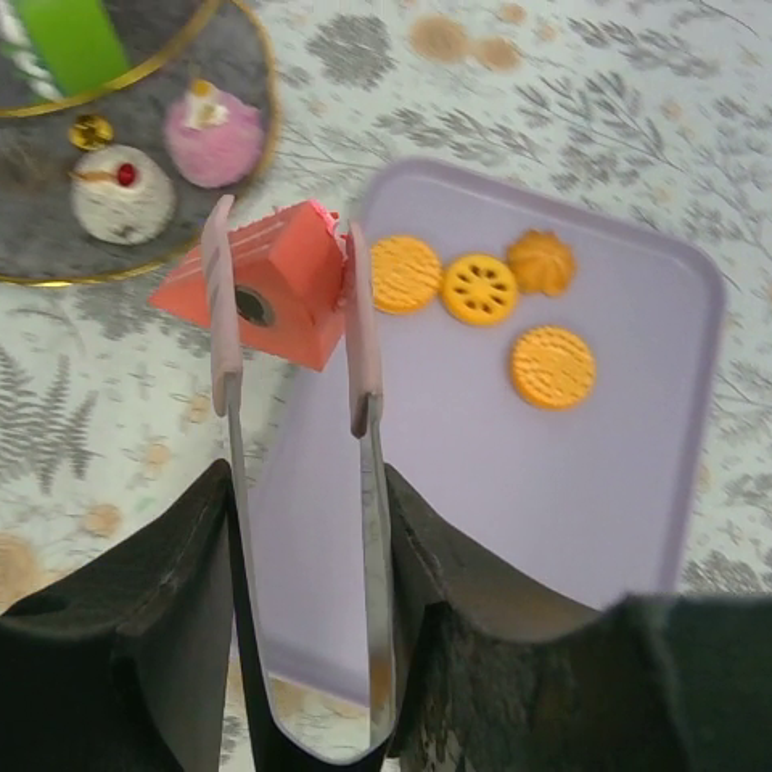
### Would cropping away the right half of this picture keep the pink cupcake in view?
Yes

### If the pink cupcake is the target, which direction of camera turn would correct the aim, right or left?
Left

